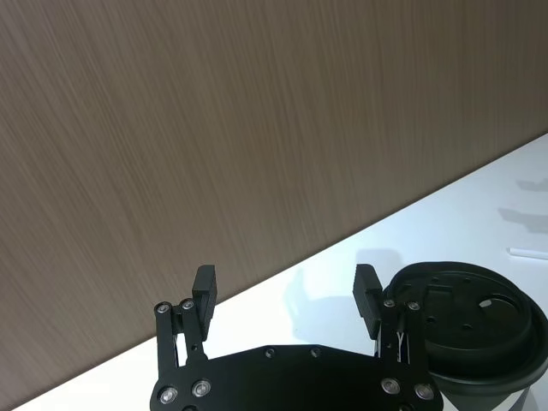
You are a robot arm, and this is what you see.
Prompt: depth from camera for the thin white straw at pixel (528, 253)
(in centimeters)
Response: 34.9 cm

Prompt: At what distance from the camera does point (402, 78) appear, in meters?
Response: 0.434 m

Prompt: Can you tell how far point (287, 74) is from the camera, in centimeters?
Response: 36.7 cm

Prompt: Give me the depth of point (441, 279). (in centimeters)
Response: 20.5 cm

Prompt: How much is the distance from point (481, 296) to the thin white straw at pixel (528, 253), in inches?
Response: 8.6 in

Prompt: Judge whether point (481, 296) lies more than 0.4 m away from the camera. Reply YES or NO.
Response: NO

